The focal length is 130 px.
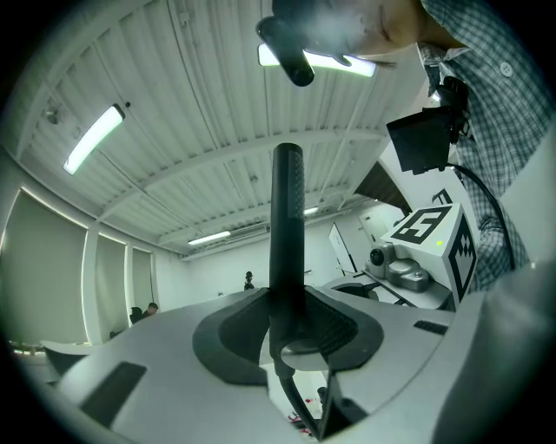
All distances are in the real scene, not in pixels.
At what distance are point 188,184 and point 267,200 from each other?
1.756 meters

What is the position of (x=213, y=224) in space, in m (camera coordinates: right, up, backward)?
(-1.670, -0.086, -3.028)

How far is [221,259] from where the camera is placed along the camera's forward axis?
411.7 centimetres

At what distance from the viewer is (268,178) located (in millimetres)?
2461

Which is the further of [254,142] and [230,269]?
[230,269]

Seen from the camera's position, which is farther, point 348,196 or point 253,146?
point 348,196

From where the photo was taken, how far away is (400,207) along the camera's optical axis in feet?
11.319

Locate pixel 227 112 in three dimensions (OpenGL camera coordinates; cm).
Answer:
(-60.5, 122.5, -116.7)

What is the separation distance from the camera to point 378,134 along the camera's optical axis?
1788 mm

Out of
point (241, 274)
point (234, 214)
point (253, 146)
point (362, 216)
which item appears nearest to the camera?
point (253, 146)

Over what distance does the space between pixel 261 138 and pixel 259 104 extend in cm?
46.3

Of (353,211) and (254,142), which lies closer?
(254,142)

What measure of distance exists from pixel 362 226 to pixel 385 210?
5.319 feet

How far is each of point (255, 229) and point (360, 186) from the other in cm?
333.7

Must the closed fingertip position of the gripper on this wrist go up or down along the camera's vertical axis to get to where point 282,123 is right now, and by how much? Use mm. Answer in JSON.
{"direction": "up", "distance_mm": 1345}

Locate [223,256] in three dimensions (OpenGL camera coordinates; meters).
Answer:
(-1.939, -1.208, -4.159)

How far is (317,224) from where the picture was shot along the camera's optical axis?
462.9cm

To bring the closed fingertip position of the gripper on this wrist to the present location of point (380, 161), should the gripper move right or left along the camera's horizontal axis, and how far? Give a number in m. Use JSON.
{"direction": "right", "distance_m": 2.159}

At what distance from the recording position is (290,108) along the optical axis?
1.336 m

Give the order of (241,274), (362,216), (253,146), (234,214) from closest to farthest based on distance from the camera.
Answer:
(253,146) < (234,214) < (241,274) < (362,216)

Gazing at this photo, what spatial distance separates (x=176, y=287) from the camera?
10.326ft

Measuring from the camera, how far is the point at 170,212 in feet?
7.529

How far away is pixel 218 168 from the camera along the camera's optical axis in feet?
6.083

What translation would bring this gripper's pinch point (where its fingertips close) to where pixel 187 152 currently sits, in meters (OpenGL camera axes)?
(-1.250, 0.965, -1.297)

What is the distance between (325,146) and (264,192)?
151.6cm

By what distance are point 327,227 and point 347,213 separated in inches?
45.20

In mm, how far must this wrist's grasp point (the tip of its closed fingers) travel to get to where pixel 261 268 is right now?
4257
